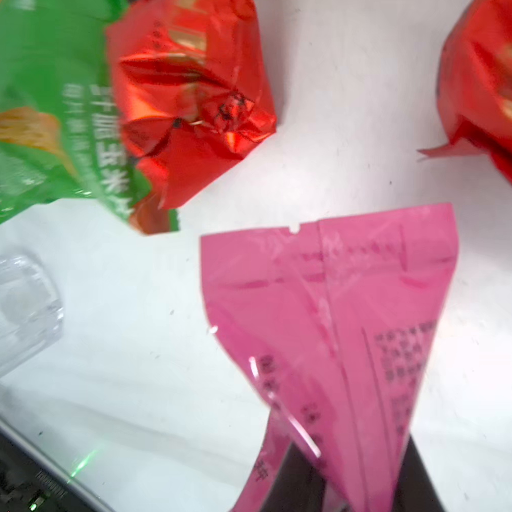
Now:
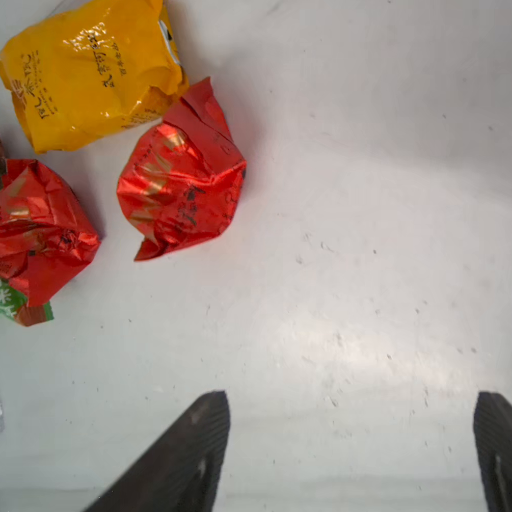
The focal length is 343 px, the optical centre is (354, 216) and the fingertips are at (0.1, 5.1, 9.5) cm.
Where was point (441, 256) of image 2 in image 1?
out of view
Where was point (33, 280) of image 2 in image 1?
[173, 169]
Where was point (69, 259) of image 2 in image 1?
[219, 147]
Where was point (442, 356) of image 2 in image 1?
out of view
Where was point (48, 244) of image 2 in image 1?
[202, 115]
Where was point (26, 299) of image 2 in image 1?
[153, 195]
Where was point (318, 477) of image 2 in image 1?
out of view
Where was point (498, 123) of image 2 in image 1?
out of view
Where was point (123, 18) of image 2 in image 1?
out of view
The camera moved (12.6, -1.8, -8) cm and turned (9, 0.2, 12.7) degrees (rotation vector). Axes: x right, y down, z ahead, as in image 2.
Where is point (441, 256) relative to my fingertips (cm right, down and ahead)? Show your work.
Same point in image 1: out of view, so can't triangulate
Depth by eye: about 16.3 cm
Right of the camera: about 4.2 cm
Down from the camera: about 1.7 cm
Offset = (right, down, depth) - fingertips = (4.2, 1.7, 16.3) - (0.1, 5.1, 9.5) = (4.1, -3.4, 6.8) cm
Would closing now pinch that exact spot? no
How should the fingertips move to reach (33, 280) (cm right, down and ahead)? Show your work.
Same point in image 1: (173, 169)
Lens distortion: small
Without the rotation = (173, 169) rotated by (-9, -0.2, -12.7) degrees = (172, 264)
Shift in x = 172 - 33 = 139 px
Pixels from centre = 172 - 354 = -182 px
Depth = (focal length * move right - pixels from centre * move ahead) / shift = (343 * 12.6 - (-182) * (-8)) / 139 = (4321.8 - 1456) / 139 = 2865.8 / 139 = 20.6 cm
Right of the camera: about -19.4 cm
Down from the camera: about 3.6 cm
Offset = (right, down, depth) - fingertips = (-19.4, 3.6, 20.6) - (0.1, 5.1, 9.5) = (-19.5, -1.5, 11.1) cm
Would closing now pinch that exact spot? no
